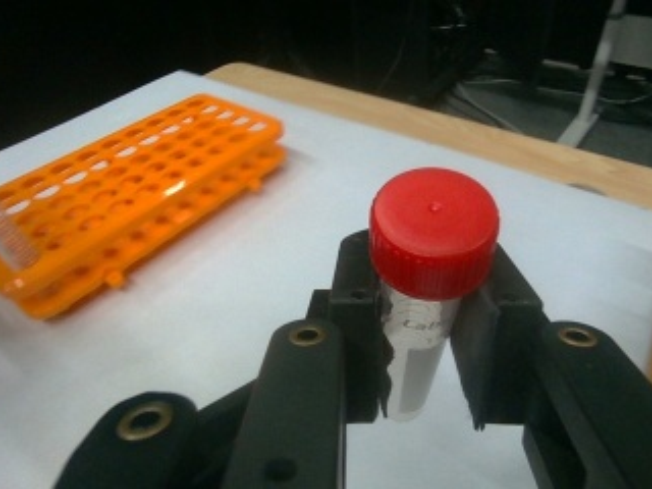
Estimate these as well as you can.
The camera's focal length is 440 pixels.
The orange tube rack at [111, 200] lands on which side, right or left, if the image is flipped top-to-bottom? Left
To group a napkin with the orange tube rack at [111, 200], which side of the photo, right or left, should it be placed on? Left
